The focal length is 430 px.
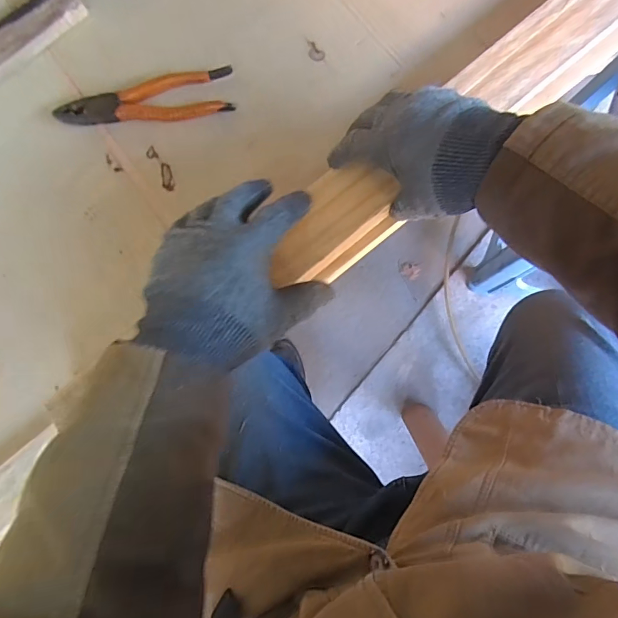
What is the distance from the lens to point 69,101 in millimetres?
494

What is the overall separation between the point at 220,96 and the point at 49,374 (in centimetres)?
33.9

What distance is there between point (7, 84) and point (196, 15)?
0.230 m

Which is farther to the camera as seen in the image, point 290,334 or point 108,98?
point 290,334

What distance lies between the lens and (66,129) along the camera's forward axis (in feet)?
1.582

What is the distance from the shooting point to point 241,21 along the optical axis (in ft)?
1.581

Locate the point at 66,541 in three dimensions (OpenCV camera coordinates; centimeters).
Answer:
(-12.6, 12.1, 22.6)

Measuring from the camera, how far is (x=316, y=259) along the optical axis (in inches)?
15.41

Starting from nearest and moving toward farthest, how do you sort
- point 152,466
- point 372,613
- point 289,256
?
point 372,613
point 152,466
point 289,256

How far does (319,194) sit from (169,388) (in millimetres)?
222

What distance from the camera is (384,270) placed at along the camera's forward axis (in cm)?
106.2

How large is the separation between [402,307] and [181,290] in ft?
2.651

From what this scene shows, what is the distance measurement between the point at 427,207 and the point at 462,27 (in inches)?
9.85

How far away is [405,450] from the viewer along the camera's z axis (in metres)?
0.978

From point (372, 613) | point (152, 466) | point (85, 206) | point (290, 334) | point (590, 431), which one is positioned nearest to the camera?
point (372, 613)

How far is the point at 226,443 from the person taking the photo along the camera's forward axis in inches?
18.82

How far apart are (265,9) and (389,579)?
0.546 metres

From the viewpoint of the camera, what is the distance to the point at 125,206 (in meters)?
0.470

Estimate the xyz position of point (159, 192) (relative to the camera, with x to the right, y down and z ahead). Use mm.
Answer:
(-161, -125, 467)

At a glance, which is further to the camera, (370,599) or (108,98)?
(108,98)

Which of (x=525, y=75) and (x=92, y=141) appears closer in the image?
(x=525, y=75)

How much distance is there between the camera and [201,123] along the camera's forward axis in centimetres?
46.4

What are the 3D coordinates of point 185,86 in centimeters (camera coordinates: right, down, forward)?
(-13.2, -23.8, 46.4)
